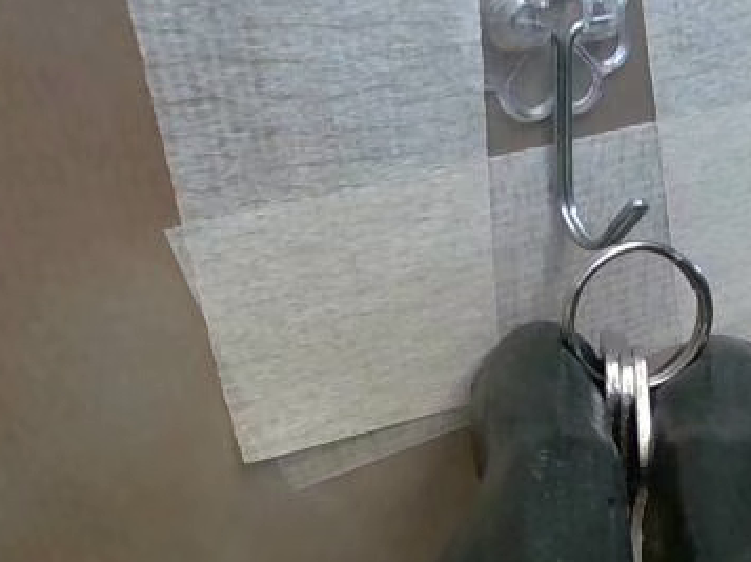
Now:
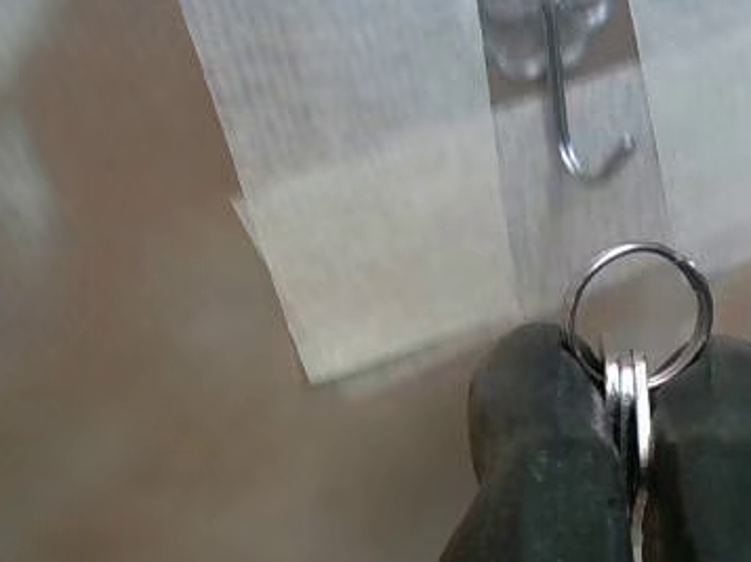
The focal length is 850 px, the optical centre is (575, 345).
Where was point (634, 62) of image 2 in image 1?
[649, 115]
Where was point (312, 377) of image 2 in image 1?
[247, 455]
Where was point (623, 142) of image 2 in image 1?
[632, 206]
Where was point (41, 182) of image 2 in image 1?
out of view
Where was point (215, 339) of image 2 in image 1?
[127, 400]
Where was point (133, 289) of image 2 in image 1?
[25, 327]
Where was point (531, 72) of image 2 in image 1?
[535, 113]
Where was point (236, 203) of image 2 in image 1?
[170, 231]
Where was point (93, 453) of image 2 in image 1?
out of view
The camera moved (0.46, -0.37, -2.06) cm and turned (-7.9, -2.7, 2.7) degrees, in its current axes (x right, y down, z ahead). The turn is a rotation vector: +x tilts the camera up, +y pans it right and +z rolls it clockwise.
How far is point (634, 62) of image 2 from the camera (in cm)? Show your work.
Same point in image 1: (649, 115)
Lens distortion: small
Corrected for the turn = (649, 115) rotated by (7.9, 2.7, -2.7) degrees = (680, -23)
Disparity in y = -23 - 62 = -85 px
Pixels from centre = -23 - 345 = -368 px
Depth = (focal length * move down - pixels from centre * move ahead) / disparity = (850 * (-0.37) - (-368) * (-2.06)) / (-85) = (-314.5 - 758.08) / (-85) = -1072.58 / (-85) = 12.6 cm
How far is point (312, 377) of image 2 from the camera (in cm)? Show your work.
Same point in image 1: (247, 455)
Lens distortion: small
Corrected for the turn = (247, 455) rotated by (7.9, 2.7, -2.7) degrees = (298, 350)
Disparity in y = 350 - 377 = -27 px
Pixels from centre = 350 - 345 = 5 px
Depth = (focal length * move down - pixels from centre * move ahead) / disparity = (850 * (-0.37) - 5 * (-2.06)) / (-27) = (-314.5 - (-10.3)) / (-27) = -304.2 / (-27) = 11.3 cm
